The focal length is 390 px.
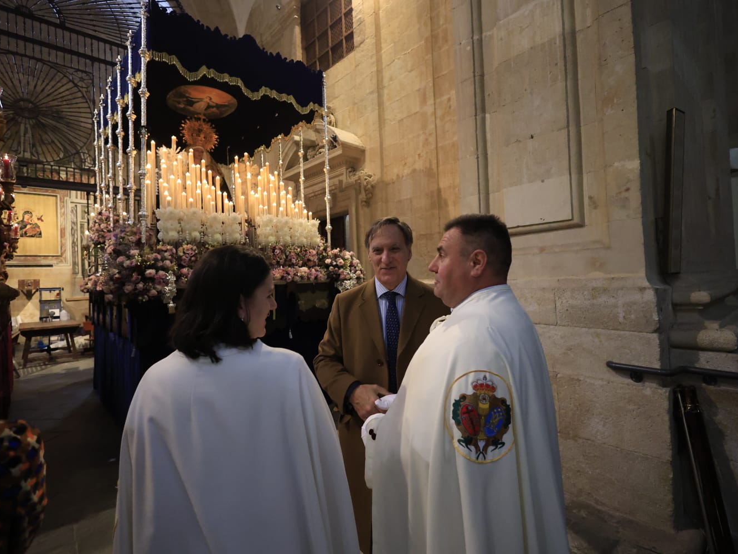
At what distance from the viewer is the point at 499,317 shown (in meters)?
1.33

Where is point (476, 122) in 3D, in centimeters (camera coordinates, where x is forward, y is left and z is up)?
(369, -102, 146)

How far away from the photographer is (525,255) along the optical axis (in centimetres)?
334

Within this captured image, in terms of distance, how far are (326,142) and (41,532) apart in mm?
5581

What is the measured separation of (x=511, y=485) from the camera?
120 cm

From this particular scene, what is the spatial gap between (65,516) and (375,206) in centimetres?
625

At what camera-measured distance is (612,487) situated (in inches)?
106

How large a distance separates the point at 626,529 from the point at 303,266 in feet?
13.6

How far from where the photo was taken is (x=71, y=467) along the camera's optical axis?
382cm

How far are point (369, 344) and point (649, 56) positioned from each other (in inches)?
124

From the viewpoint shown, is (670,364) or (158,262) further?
(158,262)

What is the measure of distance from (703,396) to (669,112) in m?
2.06

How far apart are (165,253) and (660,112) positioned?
15.0ft

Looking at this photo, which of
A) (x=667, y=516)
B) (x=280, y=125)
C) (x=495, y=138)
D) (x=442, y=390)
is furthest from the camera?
(x=280, y=125)

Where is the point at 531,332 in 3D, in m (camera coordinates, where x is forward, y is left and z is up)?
(1.39, -0.59, -0.20)

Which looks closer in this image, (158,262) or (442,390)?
(442,390)

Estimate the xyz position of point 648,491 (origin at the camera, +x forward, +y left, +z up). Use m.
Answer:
(2.52, -1.83, -1.41)

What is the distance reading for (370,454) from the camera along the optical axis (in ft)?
4.77

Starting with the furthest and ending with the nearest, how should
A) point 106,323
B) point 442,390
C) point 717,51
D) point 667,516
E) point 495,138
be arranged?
point 106,323, point 717,51, point 495,138, point 667,516, point 442,390

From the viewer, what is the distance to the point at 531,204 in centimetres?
329

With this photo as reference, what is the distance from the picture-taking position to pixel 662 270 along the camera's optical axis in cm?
280

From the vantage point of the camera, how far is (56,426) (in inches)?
195
